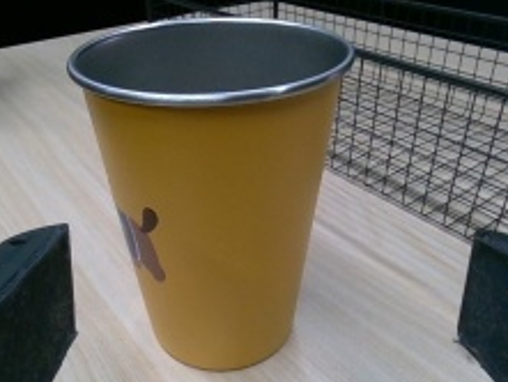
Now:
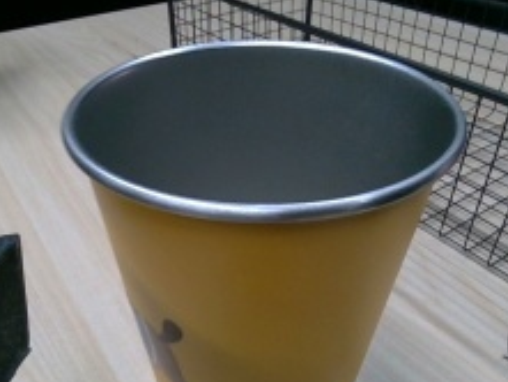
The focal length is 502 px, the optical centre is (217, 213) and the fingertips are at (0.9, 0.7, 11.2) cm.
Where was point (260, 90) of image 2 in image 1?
[218, 57]
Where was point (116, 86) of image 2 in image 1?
[104, 46]
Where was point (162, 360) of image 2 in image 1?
[143, 253]
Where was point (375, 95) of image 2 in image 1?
[302, 52]
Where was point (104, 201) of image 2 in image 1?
[95, 111]
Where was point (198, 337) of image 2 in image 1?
[171, 222]
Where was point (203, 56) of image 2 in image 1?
[173, 29]
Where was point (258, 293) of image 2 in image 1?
[212, 172]
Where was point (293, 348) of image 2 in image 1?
[242, 225]
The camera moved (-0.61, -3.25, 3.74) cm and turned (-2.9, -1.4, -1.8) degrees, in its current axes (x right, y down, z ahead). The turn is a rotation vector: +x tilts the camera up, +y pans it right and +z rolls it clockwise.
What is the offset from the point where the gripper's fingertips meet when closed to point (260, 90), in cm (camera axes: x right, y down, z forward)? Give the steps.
Same point in image 1: (218, 57)
Lens distortion: small
Without the rotation = (218, 57) rotated by (2.9, 1.4, 1.8) degrees = (236, 29)
Parallax in y = 29 - 90 = -61 px
Pixels from centre = 29 - 213 = -184 px
Depth = (focal length * move down - pixels from centre * move ahead) / parallax = (502 * (-3.25) - (-184) * 3.74) / (-61) = (-1631.5 - (-688.16)) / (-61) = -943.34 / (-61) = 15.5 cm
Right of the camera = (x - centre x) * depth / focal length = (260 - 217) * 15.5 / 502 = 1.3 cm
Down from the camera = (y - centre y) * depth / focal length = (90 - 213) * 15.5 / 502 = -3.8 cm
From the fingertips = (right, down, depth) - fingertips = (1.3, -3.8, 15.5) - (0.9, 0.7, 11.2) = (0.4, -4.5, 4.3) cm
If I closed now, would that point be between the fingertips? no
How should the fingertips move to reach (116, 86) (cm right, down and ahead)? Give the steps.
Same point in image 1: (104, 46)
Lens distortion: small
Without the rotation = (104, 46) rotated by (2.9, 1.4, 1.8) degrees = (121, 15)
Parallax in y = 15 - 86 = -71 px
Pixels from centre = 15 - 213 = -198 px
Depth = (focal length * move down - pixels from centre * move ahead) / parallax = (502 * (-3.25) - (-198) * 3.74) / (-71) = (-1631.5 - (-740.52)) / (-71) = -890.98 / (-71) = 12.5 cm
Right of the camera = (x - centre x) * depth / focal length = (116 - 217) * 12.5 / 502 = -2.5 cm
Down from the camera = (y - centre y) * depth / focal length = (86 - 213) * 12.5 / 502 = -3.2 cm
From the fingertips = (right, down, depth) - fingertips = (-2.5, -3.2, 12.5) - (0.9, 0.7, 11.2) = (-3.4, -3.9, 1.3) cm
If I closed now, would that point be between the fingertips? no
